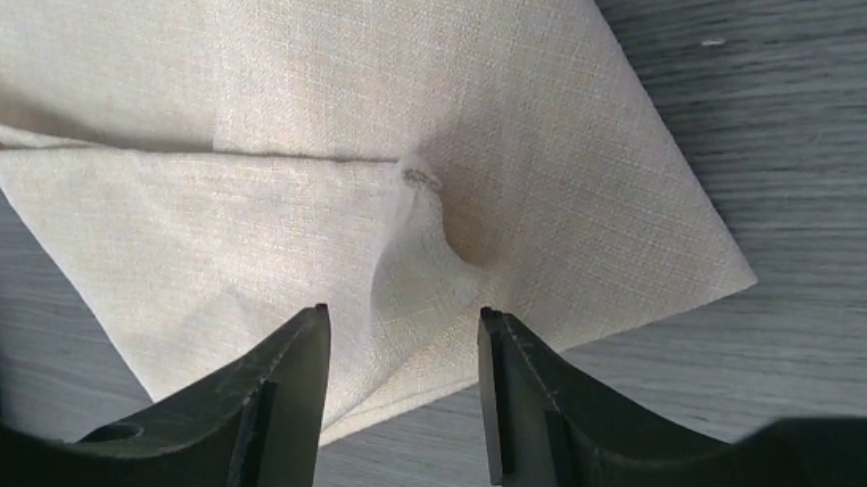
Compute the distance along the gripper's forward axis from the finger tips to the napkin at pixel (x=318, y=78).
=> 2.8 inches.
Is the gripper more to the left than the napkin at pixel (x=318, y=78) is? Return a boolean.
=> False
